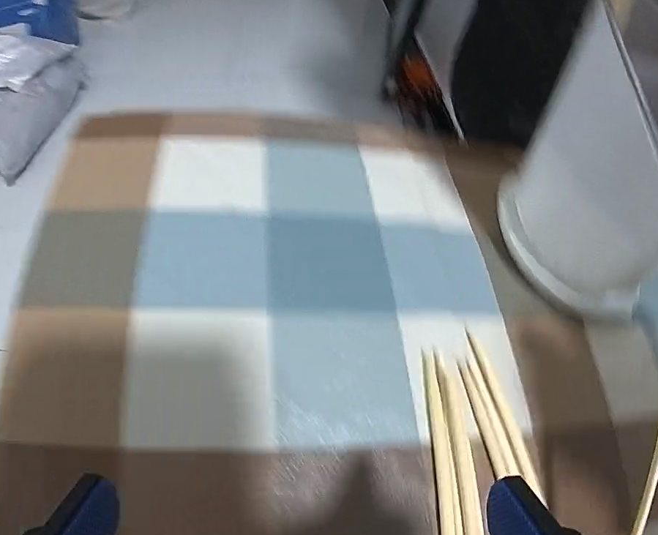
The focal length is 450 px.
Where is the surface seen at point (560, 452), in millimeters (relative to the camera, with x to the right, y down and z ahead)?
(115, 84, 186)

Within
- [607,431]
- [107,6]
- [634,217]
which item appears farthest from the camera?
[107,6]

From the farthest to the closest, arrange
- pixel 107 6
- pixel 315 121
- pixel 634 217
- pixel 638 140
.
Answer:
pixel 107 6, pixel 315 121, pixel 634 217, pixel 638 140

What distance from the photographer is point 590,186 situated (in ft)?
0.615

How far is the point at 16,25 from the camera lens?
80.0cm

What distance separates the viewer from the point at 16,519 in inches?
4.76

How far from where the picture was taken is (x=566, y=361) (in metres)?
0.220

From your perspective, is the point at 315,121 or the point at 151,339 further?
the point at 315,121

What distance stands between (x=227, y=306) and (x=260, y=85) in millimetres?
989

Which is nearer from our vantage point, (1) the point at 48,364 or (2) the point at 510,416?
(1) the point at 48,364

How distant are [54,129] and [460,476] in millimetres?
1033

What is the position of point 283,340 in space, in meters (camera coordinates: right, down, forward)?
(-0.020, 0.032, 0.193)

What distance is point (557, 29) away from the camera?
0.390 meters

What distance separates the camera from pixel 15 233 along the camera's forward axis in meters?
0.681

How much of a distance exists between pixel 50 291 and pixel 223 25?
1.336m

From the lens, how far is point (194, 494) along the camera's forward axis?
0.479 ft

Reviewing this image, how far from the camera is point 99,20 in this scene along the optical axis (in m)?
1.194

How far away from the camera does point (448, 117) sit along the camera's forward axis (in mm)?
1024

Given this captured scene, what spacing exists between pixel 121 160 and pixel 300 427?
18.4cm

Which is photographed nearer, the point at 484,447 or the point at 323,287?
the point at 484,447

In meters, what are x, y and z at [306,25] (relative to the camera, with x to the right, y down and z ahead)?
(-0.060, -0.806, 1.332)

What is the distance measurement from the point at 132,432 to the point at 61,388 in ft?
0.124

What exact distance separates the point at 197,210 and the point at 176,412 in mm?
109
